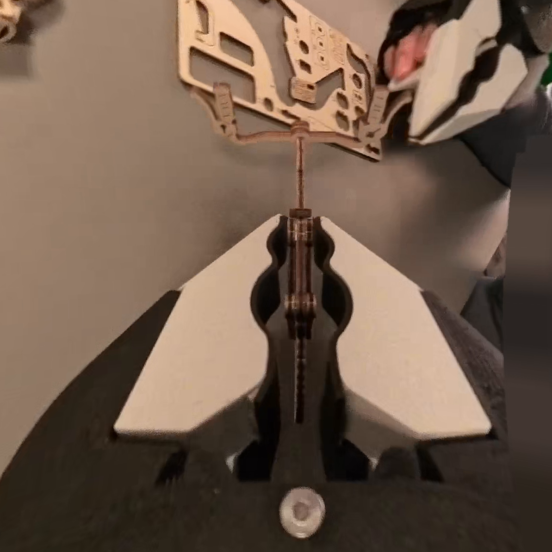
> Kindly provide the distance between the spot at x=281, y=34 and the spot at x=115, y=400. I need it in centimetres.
~24.0 centimetres
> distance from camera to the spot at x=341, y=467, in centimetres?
~21.8 centimetres
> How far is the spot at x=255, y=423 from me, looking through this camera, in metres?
~0.072 metres
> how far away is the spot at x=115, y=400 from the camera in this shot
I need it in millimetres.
~73 millimetres
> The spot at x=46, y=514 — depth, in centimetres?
~5.8 centimetres
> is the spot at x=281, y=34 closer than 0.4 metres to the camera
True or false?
True
